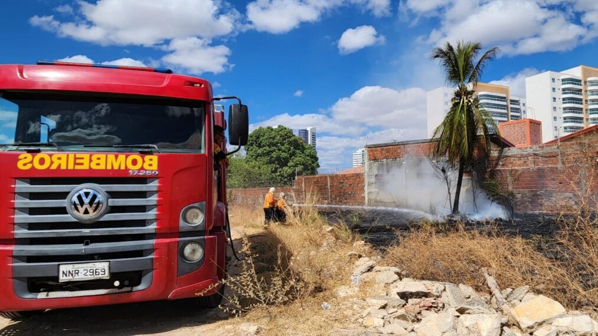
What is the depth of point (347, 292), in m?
4.824
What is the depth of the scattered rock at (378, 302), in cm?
408.6
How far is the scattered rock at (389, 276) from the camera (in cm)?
482.4
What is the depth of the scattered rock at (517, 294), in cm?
374.6
